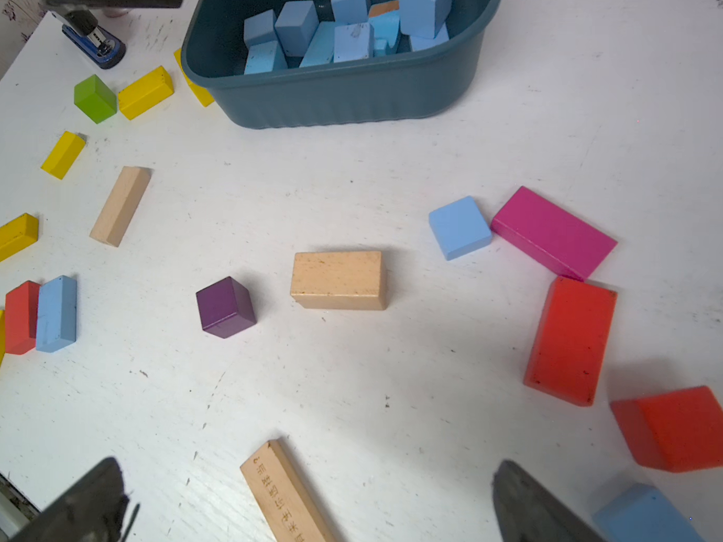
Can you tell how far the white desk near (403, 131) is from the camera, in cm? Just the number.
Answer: 29.6
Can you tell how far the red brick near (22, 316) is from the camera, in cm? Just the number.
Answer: 28.1
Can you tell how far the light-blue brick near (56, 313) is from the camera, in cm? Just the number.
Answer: 27.4
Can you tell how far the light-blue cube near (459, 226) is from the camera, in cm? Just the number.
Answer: 24.4
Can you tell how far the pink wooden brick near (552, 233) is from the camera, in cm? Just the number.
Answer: 23.2
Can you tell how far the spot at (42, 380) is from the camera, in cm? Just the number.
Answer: 27.2
